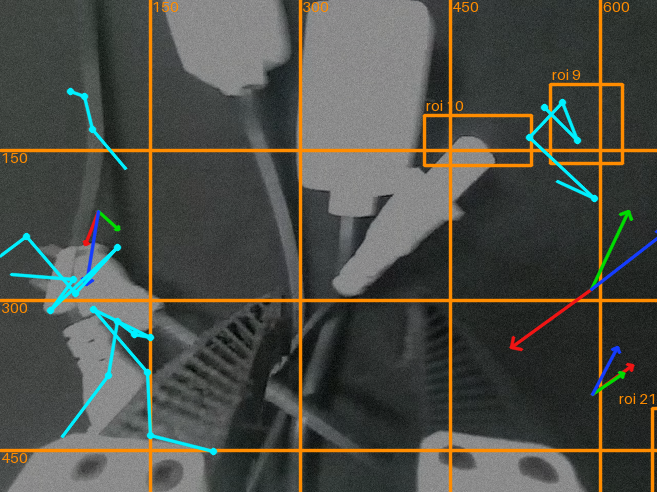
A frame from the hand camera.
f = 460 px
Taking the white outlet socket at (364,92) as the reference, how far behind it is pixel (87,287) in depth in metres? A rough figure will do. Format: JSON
{"value_m": 0.04}
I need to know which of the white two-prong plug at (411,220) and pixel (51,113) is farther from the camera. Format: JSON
{"value": "pixel (51,113)"}
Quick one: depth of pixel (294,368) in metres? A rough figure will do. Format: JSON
{"value_m": 0.15}
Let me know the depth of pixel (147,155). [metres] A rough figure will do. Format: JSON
{"value_m": 0.17}
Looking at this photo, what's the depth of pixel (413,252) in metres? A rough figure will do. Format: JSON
{"value_m": 0.14}
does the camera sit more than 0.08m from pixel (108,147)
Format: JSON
{"value": true}
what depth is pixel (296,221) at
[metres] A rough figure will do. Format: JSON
{"value_m": 0.15}
